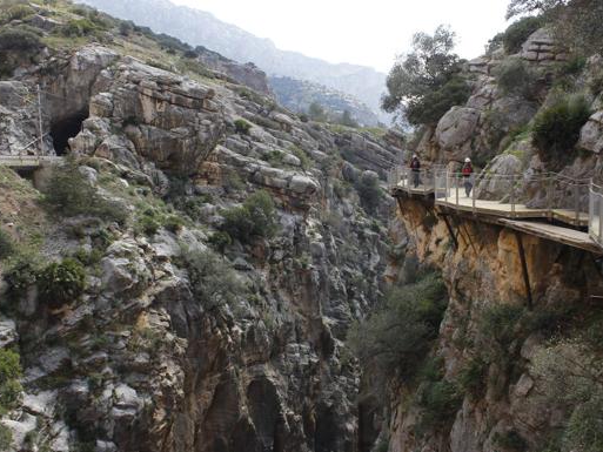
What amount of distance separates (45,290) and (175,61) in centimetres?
4535

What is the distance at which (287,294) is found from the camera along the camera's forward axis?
39427 mm

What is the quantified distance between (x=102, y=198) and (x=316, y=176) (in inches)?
1170

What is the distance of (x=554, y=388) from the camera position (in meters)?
9.15

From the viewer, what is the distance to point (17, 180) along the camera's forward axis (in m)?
26.3

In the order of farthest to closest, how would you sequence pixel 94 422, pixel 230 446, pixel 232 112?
pixel 232 112 > pixel 230 446 > pixel 94 422

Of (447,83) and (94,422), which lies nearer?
(94,422)

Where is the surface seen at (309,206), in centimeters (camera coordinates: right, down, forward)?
(64, -158, 4489)

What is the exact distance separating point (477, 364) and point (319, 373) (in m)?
26.9

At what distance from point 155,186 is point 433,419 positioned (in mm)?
23995

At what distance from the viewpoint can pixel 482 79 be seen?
2803 cm

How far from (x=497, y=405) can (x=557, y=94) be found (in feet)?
34.2

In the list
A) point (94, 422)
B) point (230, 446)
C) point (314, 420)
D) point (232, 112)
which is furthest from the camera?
point (232, 112)

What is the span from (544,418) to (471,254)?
7366mm

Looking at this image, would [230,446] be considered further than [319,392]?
No

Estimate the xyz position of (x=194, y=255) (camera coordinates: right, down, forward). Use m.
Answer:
(-5.53, 1.52, 29.32)

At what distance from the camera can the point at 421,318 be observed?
20.9 metres

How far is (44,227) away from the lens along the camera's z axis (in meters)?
24.5

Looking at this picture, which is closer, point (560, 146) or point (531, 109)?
point (560, 146)

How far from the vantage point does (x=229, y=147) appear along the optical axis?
144 ft

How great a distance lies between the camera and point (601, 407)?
306 inches

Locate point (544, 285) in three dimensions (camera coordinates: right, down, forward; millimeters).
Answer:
(5320, 1311, 12544)

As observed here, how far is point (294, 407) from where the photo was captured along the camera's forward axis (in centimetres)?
3509
